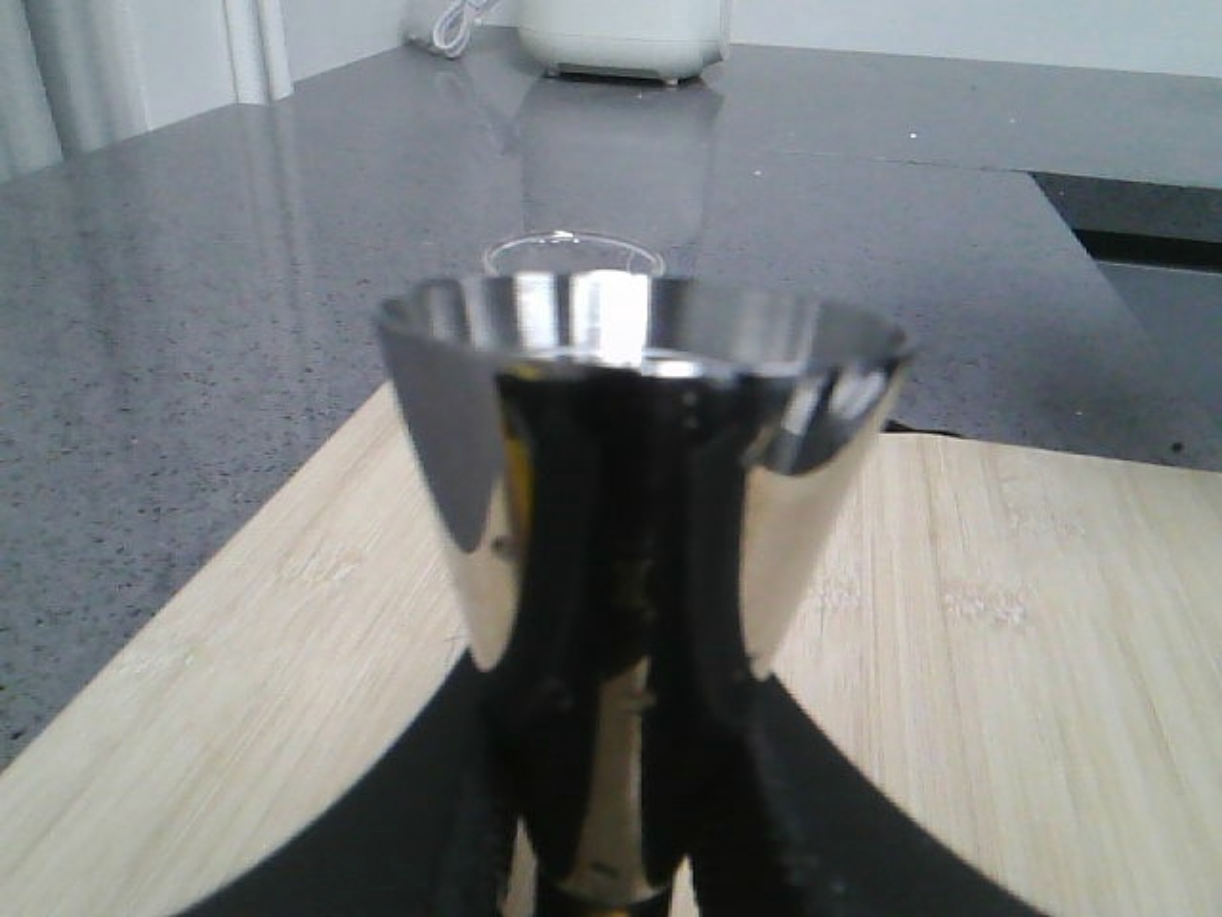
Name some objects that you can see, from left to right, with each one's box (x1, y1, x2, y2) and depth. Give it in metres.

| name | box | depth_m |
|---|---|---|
| wooden cutting board | [0, 390, 1222, 917] | 0.219 |
| clear glass | [483, 229, 666, 277] | 0.501 |

